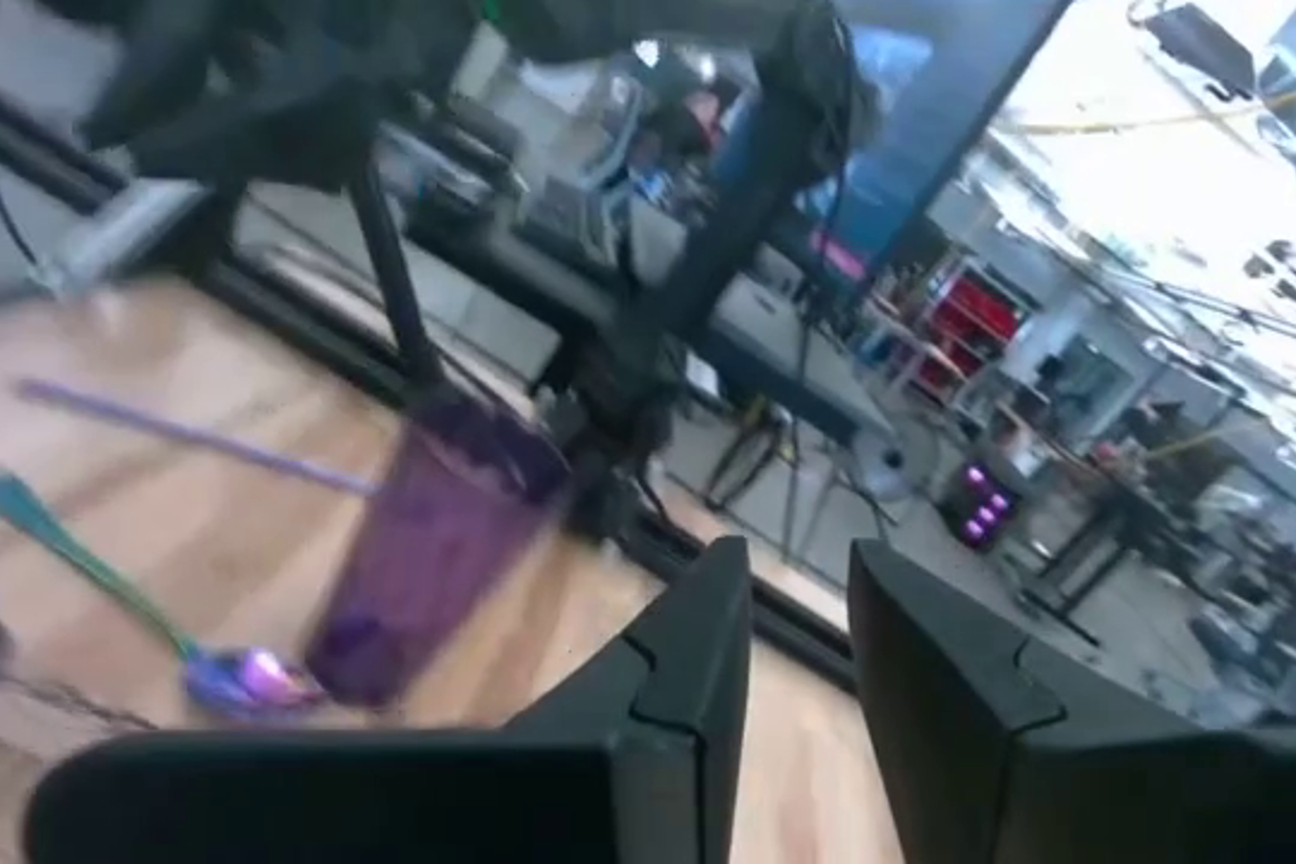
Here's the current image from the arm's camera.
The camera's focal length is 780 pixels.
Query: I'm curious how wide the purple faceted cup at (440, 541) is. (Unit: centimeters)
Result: My estimate is 6.7 centimeters.
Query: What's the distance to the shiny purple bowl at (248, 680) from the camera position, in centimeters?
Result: 36.6 centimeters or so.
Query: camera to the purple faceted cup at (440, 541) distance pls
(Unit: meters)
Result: The depth is 0.354 meters.
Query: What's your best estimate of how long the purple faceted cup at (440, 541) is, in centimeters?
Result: Approximately 17.1 centimeters.
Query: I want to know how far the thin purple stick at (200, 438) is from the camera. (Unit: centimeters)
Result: Somewhere near 49.2 centimeters.
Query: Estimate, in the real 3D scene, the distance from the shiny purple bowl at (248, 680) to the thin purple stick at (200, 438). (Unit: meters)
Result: Just about 0.202 meters.
